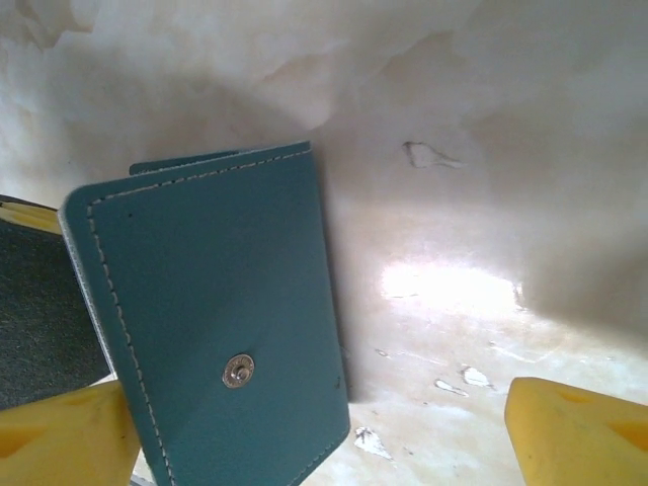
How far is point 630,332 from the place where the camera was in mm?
103

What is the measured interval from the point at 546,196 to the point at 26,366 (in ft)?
0.462

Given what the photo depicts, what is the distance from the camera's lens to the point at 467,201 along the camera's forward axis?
110 millimetres

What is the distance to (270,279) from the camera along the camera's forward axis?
0.111m

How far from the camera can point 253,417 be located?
11.0cm

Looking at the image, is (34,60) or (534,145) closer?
(534,145)

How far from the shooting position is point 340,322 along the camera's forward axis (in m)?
0.145

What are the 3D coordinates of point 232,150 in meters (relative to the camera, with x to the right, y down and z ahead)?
(-0.032, -0.034, 0.140)

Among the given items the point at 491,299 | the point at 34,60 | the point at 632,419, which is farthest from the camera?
the point at 34,60

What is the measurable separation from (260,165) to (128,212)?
0.037 meters

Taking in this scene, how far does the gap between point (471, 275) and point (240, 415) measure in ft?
0.250

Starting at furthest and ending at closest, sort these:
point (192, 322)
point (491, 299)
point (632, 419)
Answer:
1. point (491, 299)
2. point (192, 322)
3. point (632, 419)

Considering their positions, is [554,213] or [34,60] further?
[34,60]

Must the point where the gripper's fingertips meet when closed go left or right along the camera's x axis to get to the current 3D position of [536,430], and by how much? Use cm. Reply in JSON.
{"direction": "right", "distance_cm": 4.3}

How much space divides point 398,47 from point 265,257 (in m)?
0.066

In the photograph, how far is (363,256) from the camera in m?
0.131

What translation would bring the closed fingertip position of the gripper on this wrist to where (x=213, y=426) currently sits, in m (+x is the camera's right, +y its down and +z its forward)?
(-0.029, 0.010, 0.007)

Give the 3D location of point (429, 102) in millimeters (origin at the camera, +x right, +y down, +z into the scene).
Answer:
(28, -38, 105)

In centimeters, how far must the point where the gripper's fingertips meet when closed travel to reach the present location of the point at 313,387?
3.7

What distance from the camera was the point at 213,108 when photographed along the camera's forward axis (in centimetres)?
13.8

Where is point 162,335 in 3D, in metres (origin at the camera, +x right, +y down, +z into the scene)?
(-0.036, 0.020, 0.088)

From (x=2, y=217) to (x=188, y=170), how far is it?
0.070m

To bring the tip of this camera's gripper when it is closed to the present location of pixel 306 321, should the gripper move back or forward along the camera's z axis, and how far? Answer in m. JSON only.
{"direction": "forward", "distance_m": 0.030}

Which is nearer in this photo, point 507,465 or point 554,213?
point 554,213

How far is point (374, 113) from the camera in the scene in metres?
0.113

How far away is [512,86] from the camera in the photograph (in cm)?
9.6

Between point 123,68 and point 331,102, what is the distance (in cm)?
8.9
